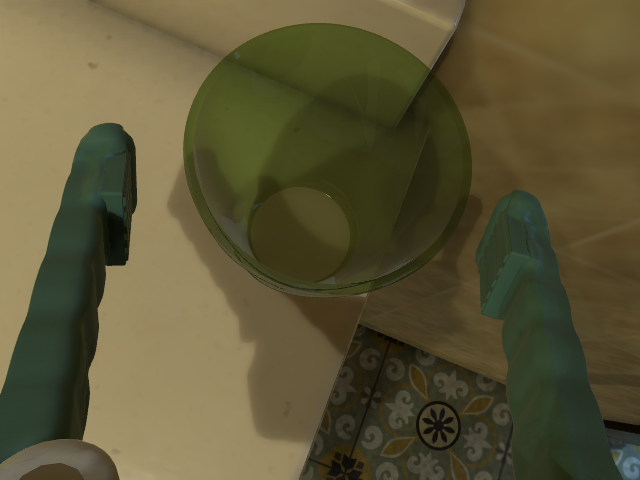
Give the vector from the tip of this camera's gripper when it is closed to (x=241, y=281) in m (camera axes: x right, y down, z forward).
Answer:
(-0.036, 0.035, 0.051)

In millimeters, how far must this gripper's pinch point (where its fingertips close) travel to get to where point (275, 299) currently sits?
70

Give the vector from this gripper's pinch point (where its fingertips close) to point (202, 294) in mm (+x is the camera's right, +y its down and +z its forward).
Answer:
(-53, 40, 47)

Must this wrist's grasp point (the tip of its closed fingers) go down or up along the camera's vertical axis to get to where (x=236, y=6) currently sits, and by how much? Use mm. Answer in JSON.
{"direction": "up", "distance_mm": 86}

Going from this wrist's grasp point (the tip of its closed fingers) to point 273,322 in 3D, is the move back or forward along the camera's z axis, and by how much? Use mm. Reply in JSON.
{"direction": "forward", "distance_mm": 48}

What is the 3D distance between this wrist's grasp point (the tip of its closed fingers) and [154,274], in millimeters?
93

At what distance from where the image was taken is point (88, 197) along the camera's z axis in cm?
12.9

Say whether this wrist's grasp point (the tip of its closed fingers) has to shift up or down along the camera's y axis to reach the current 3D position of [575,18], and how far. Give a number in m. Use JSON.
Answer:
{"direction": "up", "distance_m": 0.064}

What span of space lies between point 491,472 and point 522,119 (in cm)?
94.7

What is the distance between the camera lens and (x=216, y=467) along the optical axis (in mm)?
207

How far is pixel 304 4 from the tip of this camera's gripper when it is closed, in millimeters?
81

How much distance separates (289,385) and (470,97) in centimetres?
16.0

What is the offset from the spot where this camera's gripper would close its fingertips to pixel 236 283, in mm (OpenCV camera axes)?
(-38, 36, 50)

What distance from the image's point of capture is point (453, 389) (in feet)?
3.32

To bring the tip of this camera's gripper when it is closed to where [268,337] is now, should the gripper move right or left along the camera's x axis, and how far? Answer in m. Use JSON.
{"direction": "left", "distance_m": 0.022}

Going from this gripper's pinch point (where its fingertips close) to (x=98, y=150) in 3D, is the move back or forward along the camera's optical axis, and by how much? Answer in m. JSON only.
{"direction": "back", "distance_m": 0.029}

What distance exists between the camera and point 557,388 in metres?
0.10

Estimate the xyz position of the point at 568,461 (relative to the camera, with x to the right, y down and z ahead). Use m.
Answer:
(0.044, 0.039, 0.087)

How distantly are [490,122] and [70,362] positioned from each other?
0.22m

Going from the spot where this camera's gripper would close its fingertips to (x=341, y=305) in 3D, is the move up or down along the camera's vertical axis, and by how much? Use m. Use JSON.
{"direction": "down", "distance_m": 0.046}
